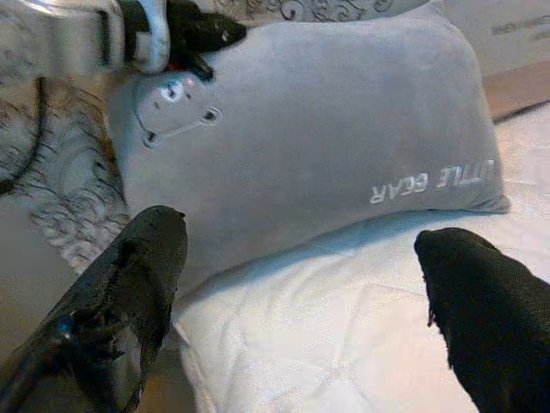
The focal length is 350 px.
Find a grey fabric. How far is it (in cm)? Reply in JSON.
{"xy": [333, 116], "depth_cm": 31.3}
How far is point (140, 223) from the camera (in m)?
0.085
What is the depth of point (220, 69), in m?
0.307
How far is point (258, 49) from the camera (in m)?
0.317
